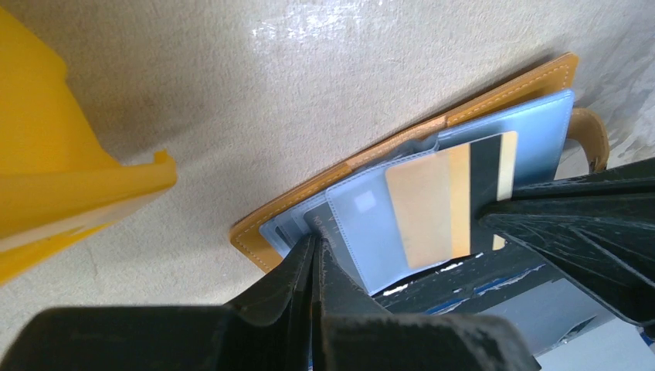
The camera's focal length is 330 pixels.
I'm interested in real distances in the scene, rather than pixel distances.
Measured point to point, the point at [419, 163] and the point at [580, 246] are 8 centimetres apart.
Of the two, the point at [608, 303] and the point at [343, 294], the farther is the point at [608, 303].
The range from the camera to the point at [244, 178] is 12 centimetres.
The point at [391, 301] has a depth from the camera of 24 centimetres.
In this image, the depth of the point at [419, 163] is roughly 14 centimetres.
